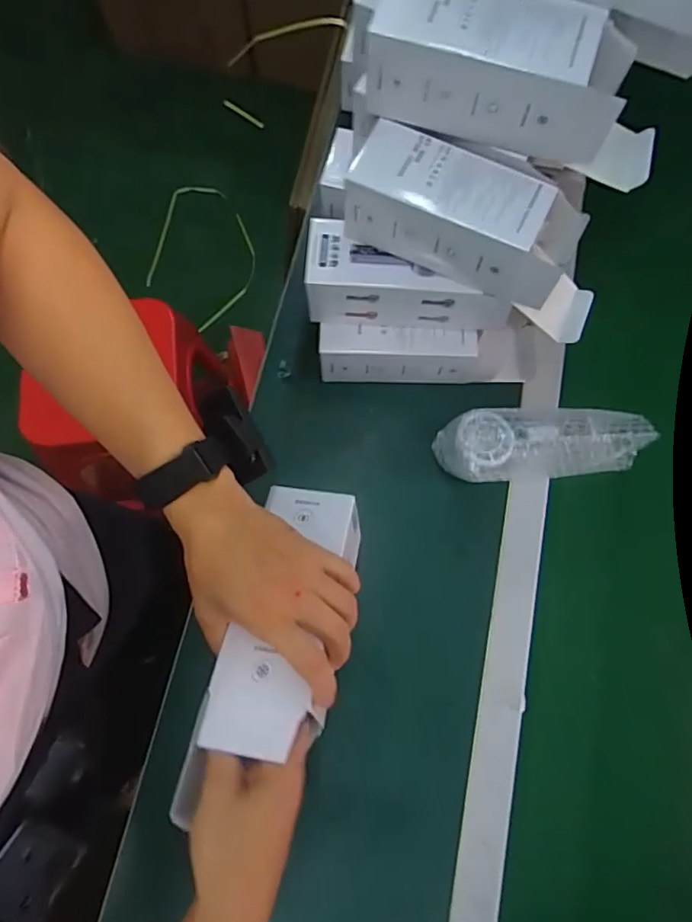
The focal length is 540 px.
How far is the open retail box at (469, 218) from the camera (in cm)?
48.0
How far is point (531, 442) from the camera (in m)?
0.528
